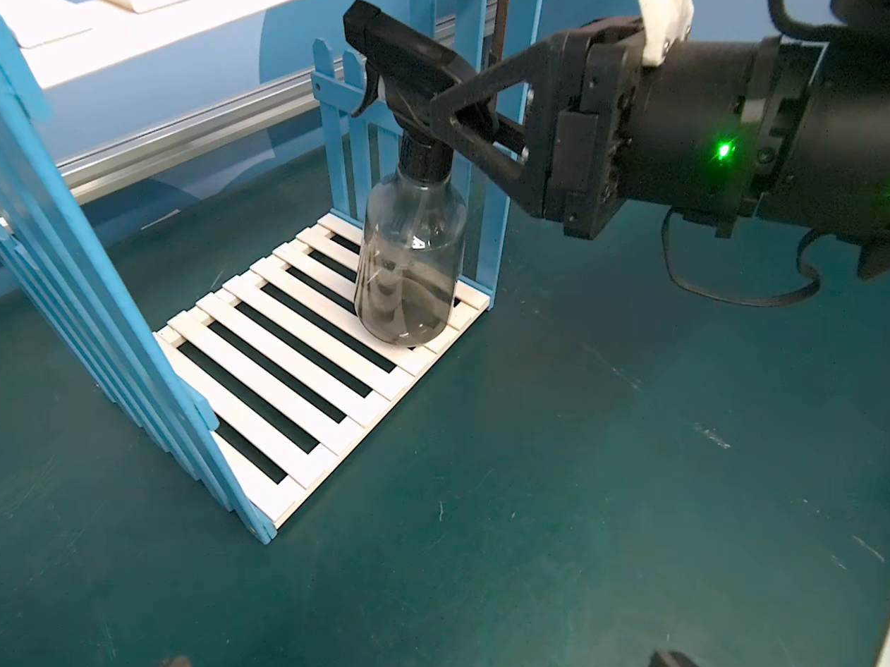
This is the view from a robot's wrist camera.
<question>What's the fingertip-to-target distance if the target is the dark smoky black-triggered spray bottle?</question>
<answer>26.8 cm</answer>
<question>Where is the white-slatted blue shelf rack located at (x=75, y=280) vertically relative to where my hand is pointing, in the wrist camera image?</question>
<answer>4.2 cm up</answer>
<question>How far apart sideways are the gripper tips and the white-slatted blue shelf rack, and in what direction?</question>
<answer>12.7 cm to the left</answer>
<question>Forward distance along the approach axis, fingertips to the white-slatted blue shelf rack?</question>
<answer>10.8 cm</answer>
